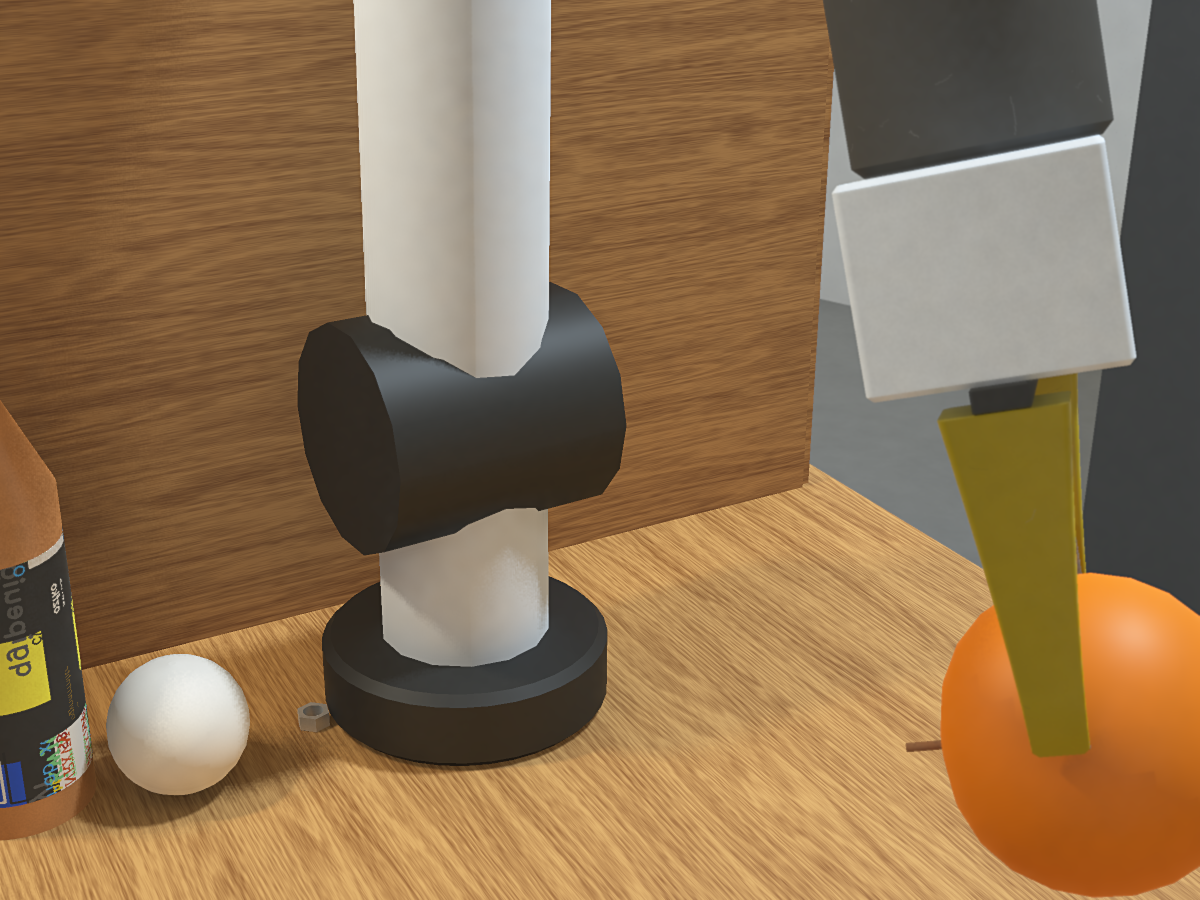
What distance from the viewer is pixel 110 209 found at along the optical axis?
0.69 metres

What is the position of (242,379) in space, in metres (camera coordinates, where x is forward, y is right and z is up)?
(0.752, -0.165, 0.032)

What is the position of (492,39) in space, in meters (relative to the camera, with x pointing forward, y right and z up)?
(0.596, -0.039, 0.150)

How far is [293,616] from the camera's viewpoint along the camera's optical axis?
80.9cm

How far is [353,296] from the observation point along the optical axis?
0.77 m

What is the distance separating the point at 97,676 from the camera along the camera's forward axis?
0.76 metres

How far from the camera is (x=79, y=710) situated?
2.129 feet

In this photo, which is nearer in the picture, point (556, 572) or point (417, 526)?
point (417, 526)

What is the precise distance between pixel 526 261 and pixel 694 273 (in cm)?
23.7

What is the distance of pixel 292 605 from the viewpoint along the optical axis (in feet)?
2.65

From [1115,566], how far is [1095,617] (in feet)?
6.59

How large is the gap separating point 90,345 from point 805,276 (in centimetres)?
39.1

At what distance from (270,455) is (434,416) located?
168 mm

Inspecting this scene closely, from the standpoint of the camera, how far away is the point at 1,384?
69.5 cm

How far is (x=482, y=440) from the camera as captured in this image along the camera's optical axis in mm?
645

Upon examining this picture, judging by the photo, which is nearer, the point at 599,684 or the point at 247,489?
the point at 599,684

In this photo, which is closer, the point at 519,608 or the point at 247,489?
the point at 519,608
